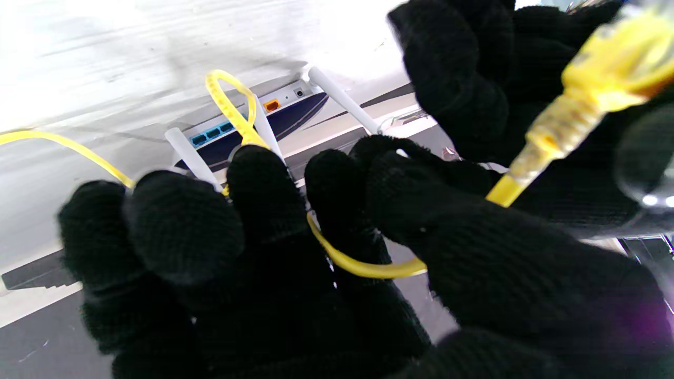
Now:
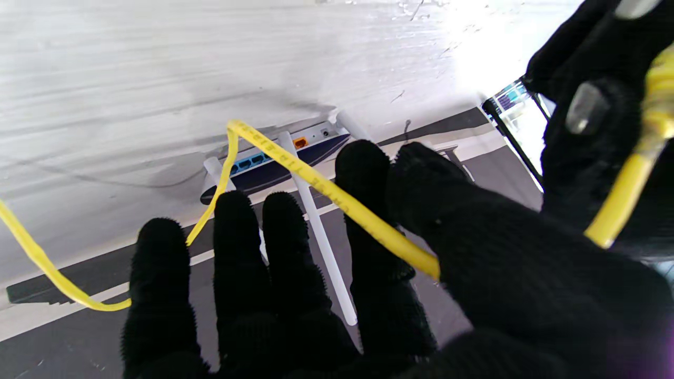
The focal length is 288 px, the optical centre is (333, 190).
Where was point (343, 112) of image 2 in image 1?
[314, 68]
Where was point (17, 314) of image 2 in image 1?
[16, 299]
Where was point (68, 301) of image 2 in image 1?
[64, 284]
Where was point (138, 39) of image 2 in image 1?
out of view
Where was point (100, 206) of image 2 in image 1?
[66, 189]
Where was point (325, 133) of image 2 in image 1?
[299, 94]
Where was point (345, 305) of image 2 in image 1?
hidden
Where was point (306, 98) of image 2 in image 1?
[267, 54]
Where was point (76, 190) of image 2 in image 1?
[30, 174]
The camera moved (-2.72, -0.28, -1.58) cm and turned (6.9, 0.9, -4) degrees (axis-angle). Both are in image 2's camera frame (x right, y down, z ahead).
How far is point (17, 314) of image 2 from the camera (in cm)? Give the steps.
Same point in image 1: (16, 299)
Lens distortion: too large to triangulate
Depth by eye ≈ 35.0 cm
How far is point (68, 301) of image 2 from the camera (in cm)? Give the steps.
Same point in image 1: (64, 284)
Lens distortion: small
Corrected for the turn = (64, 284) rotated by (-6.9, -0.9, 4) degrees = (35, 305)
Disparity in x = 35 - 68 = -33 px
Pixels from centre = 35 - 333 = -298 px
Depth = (focal length · move right - pixels from centre · move ahead) / disparity = (288 · (-2.72) - (-298) · (-1.58)) / (-33) = (-783.36 - 470.84) / (-33) = -1254.2 / (-33) = 38.0 cm
